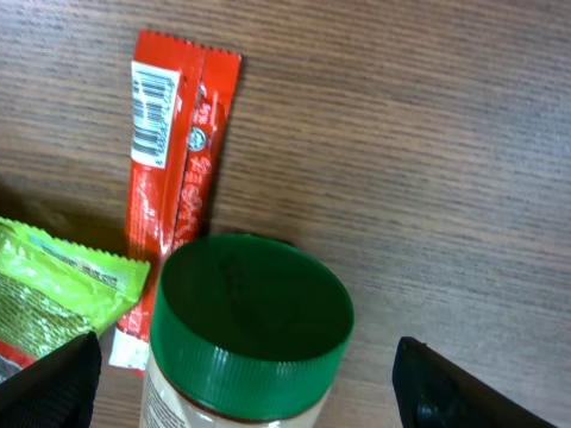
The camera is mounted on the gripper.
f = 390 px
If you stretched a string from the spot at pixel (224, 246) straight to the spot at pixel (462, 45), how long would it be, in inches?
4.1 inches
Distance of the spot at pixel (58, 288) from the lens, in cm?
15.1 centimeters
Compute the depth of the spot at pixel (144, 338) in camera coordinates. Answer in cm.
16.8 centimeters
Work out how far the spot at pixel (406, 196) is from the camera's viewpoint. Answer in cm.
15.5 centimeters
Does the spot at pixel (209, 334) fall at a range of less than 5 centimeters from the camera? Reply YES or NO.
NO
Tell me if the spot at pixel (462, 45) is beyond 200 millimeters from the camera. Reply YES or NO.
NO
